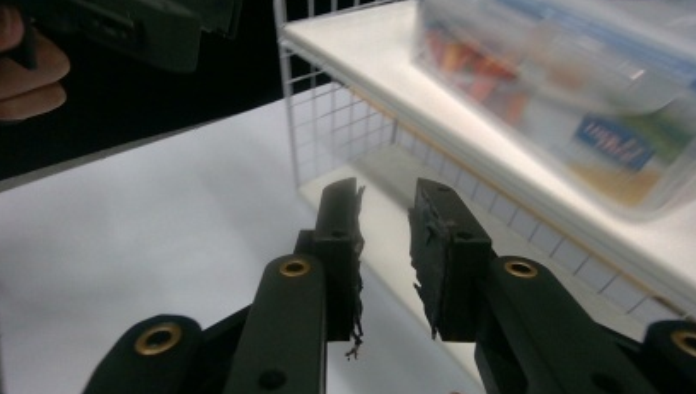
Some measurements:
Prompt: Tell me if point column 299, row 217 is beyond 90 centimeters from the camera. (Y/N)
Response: N

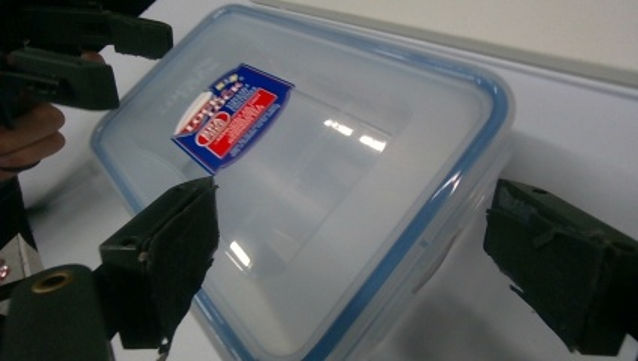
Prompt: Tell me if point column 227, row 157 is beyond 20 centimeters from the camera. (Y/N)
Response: N

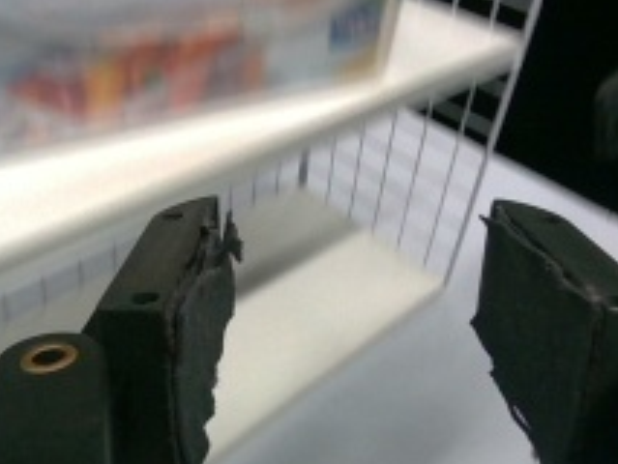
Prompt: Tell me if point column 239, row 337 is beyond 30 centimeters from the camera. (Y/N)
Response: Y

